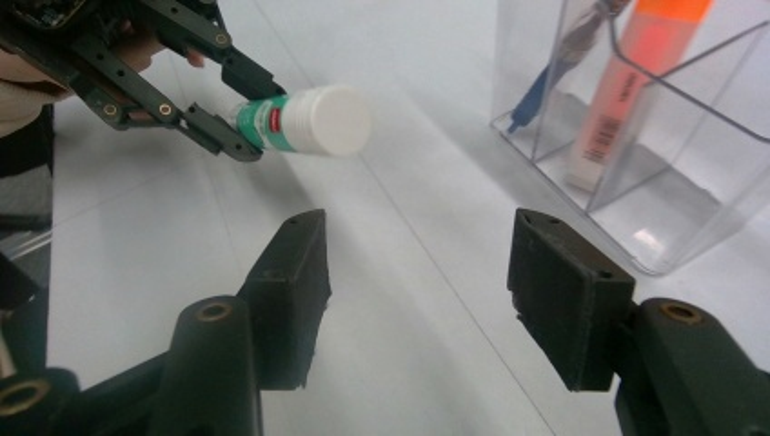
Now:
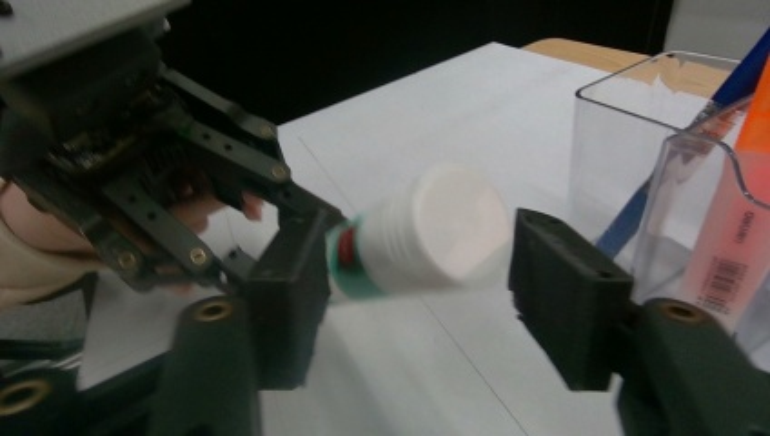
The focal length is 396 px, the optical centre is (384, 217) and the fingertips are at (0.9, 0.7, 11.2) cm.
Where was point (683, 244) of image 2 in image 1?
[582, 103]
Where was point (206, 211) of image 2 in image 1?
[150, 51]
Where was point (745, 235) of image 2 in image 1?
[627, 94]
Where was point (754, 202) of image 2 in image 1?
[633, 67]
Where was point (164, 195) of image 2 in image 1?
[111, 36]
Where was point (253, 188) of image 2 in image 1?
[197, 47]
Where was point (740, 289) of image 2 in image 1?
[616, 142]
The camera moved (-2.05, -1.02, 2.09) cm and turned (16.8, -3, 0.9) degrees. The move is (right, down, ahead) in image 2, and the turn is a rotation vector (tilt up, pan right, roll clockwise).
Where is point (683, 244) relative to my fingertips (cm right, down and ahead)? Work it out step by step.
Same point in image 1: (582, 103)
Lens distortion: small
Without the rotation = (582, 103) rotated by (-16.8, 3, -0.9) degrees = (599, 218)
Disparity in x = 599 - 683 = -84 px
Pixels from centre = 599 - 384 = 215 px
Depth = (focal length * move right - pixels from centre * move ahead) / disparity = (396 * (-2.05) - 215 * 2.09) / (-84) = (-811.8 - 449.35) / (-84) = -1261.15 / (-84) = 15.0 cm
Right of the camera ~ 11.5 cm
Down from the camera ~ 1.0 cm
From the fingertips = (right, down, depth) - fingertips = (11.5, 1.0, 15.0) - (0.9, 0.7, 11.2) = (10.6, 0.3, 3.8) cm
Between the fingers? no
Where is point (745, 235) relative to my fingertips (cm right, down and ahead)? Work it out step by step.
Same point in image 1: (627, 94)
Lens distortion: small
Without the rotation = (627, 94) rotated by (-16.8, 3, -0.9) degrees = (643, 208)
Disparity in x = 643 - 745 = -102 px
Pixels from centre = 643 - 384 = 259 px
Depth = (focal length * move right - pixels from centre * move ahead) / disparity = (396 * (-2.05) - 259 * 2.09) / (-102) = (-811.8 - 541.31) / (-102) = -1353.11 / (-102) = 13.3 cm
Right of the camera ~ 12.3 cm
Down from the camera ~ 0.6 cm
From the fingertips = (right, down, depth) - fingertips = (12.3, 0.6, 13.3) - (0.9, 0.7, 11.2) = (11.4, -0.1, 2.1) cm
Between the fingers? no
